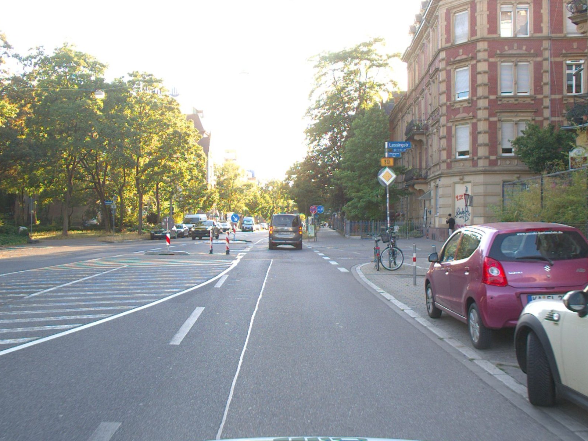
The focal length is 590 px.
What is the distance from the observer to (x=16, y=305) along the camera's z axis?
9.91 metres

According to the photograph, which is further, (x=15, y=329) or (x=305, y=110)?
(x=305, y=110)

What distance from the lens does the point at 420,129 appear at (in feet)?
151

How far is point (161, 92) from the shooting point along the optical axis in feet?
175

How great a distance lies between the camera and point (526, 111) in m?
36.9

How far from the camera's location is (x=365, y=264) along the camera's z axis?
68.7ft

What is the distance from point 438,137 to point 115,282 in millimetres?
31009

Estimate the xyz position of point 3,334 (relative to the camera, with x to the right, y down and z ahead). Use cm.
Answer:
(-372, 140, 757)

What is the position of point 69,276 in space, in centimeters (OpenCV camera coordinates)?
(-578, 137, 1521)

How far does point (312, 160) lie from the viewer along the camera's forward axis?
64.5 metres

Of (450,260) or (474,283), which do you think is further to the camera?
(450,260)

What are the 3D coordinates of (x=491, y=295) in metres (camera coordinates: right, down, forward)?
(2.29, 0.83, 6.90)

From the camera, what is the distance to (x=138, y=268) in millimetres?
17934

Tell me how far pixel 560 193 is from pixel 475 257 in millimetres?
9620

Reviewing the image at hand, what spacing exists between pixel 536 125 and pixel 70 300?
3011cm

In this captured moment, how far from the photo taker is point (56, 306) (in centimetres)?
1006

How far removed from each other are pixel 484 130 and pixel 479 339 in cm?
3194

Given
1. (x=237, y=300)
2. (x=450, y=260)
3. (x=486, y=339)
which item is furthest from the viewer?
(x=237, y=300)

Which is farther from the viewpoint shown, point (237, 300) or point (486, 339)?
point (237, 300)

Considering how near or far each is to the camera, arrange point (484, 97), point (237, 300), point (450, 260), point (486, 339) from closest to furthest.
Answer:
1. point (486, 339)
2. point (450, 260)
3. point (237, 300)
4. point (484, 97)

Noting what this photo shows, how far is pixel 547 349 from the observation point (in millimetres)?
4931

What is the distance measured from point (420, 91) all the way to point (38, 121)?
31429mm

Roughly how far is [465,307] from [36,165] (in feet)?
151
